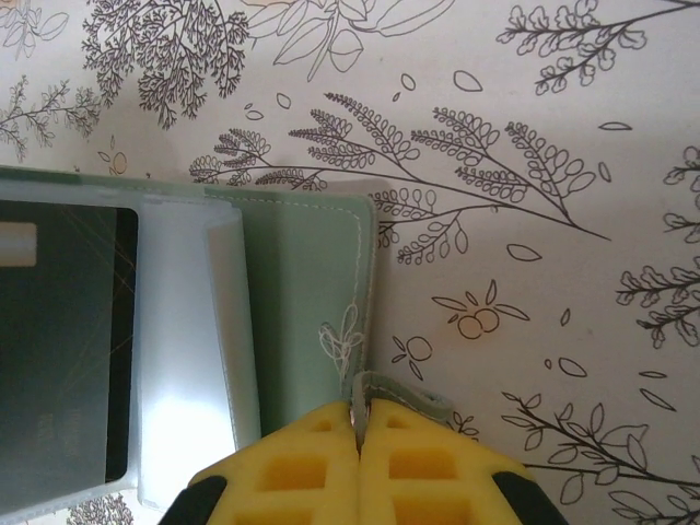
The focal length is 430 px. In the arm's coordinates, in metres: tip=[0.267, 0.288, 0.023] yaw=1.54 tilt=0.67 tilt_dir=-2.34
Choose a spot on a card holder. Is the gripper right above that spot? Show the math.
Card holder: at (307, 275)
Where the gripper would land: (377, 411)
Offset right in the picture: about -0.018 m
Offset up in the picture: about 0.032 m
Picture right, in the arm's axes = (cos(yaw), sin(yaw)) = (cos(1.54), sin(1.54)) = (0.031, 1.000)
Picture up, in the arm's axes = (-sin(yaw), cos(yaw)) = (-1.000, 0.031)
Move = offset right * picture right + offset up * picture up = -0.018 * (0.031, 1.000) + 0.032 * (-1.000, 0.031) = (-0.033, -0.017) m
Target = tip + move = (0.267, 0.288) + (-0.033, -0.017) = (0.234, 0.271) m
Distance to move = sqrt((-0.033)^2 + (-0.017)^2) = 0.037 m
Lined up (within 0.02 m)? 0.037 >= 0.02, so no
